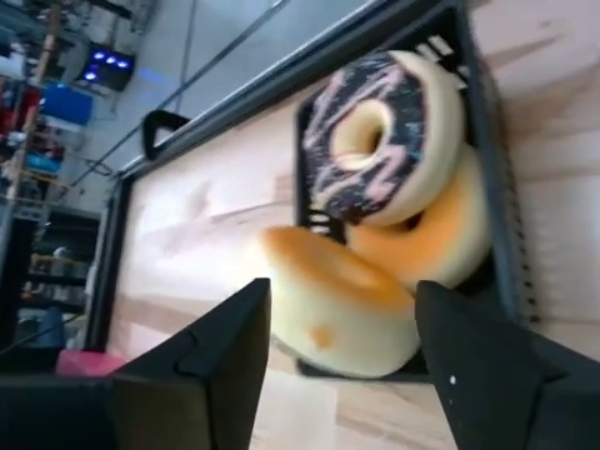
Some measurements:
**Question:** Distance from camera to pixel 130,125 minus distance to pixel 413,250: what is it, in cm? Round it. Say it as you would aloud.
**Answer:** Four hundred two centimetres.

**Question:** Estimate the camera's range to pixel 455,363. (Unit: cm) Round it. Say it as you would aloud.
**Answer:** Eight centimetres.

**Question:** need distance pixel 36,60 to pixel 101,146
(Unit: cm) Round it. Say it as you would aloud.
**Answer:** One hundred twenty-two centimetres.

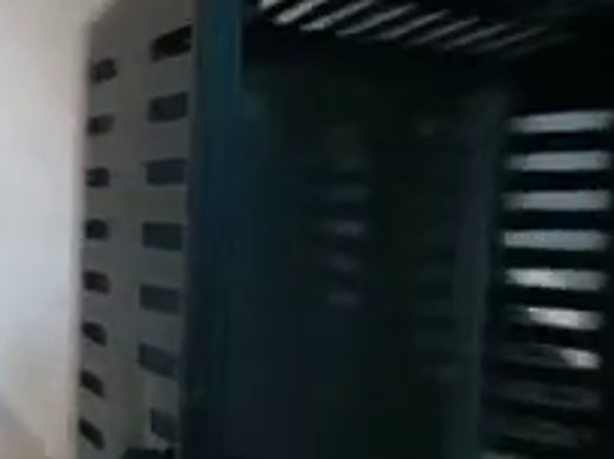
**Question:** Distance from camera to pixel 355,206 minus distance to pixel 204,64: what is it, in cm? Round it. Say it as you would aloud.
**Answer:** Eight centimetres.

**Question:** Estimate the camera's range to pixel 376,122. (Unit: cm) Round it. Say it as you would aloud.
**Answer:** Eighteen centimetres.

**Question:** need distance pixel 424,279 to pixel 204,64
(Unit: cm) Round it. Say it as you would aloud.
**Answer:** Nine centimetres.

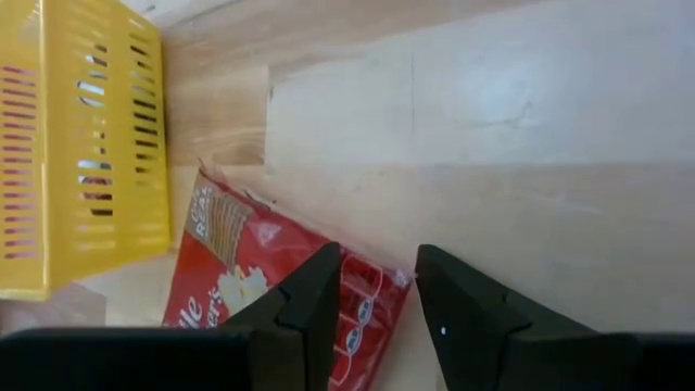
**Question:** Distance from camera to pixel 343,246 minus distance to pixel 631,122: what is it, in cm? Round it. Say it as you would aloud.
**Answer:** Four centimetres.

**Question:** Estimate the camera's range to pixel 602,217. (Unit: cm) Round it. Say it as you would aloud.
**Answer:** Eight centimetres.

**Question:** need distance pixel 140,268 to pixel 631,122
(Unit: cm) Round it. Say it as you would aloud.
**Answer:** Twenty-one centimetres.

